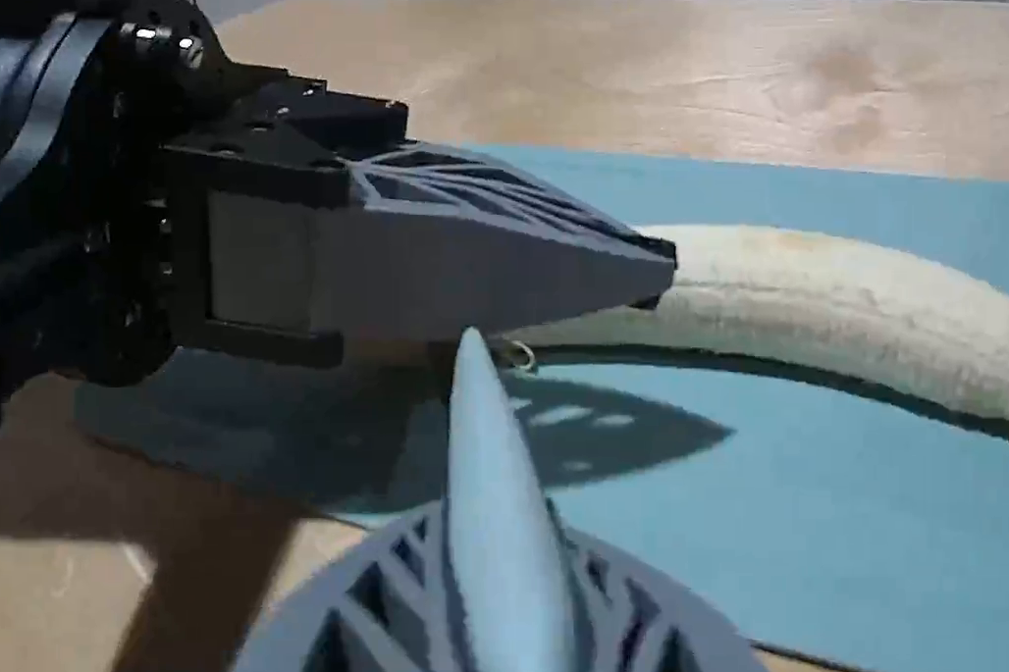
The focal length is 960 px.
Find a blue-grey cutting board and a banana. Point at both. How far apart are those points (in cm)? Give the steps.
Blue-grey cutting board: at (873, 536), depth ≈ 16.6 cm
Banana: at (837, 305), depth ≈ 19.3 cm
Difference in the image plane ≈ 4.0 cm
Depth difference = 19.3 - 16.6 = 2.7 cm
Straight-line distance = √(difference in the image plane² + depth difference²) = √(4.0² + 2.7²) = 4.8 cm
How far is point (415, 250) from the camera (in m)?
0.167
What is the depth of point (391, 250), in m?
0.166
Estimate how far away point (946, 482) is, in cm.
17.5
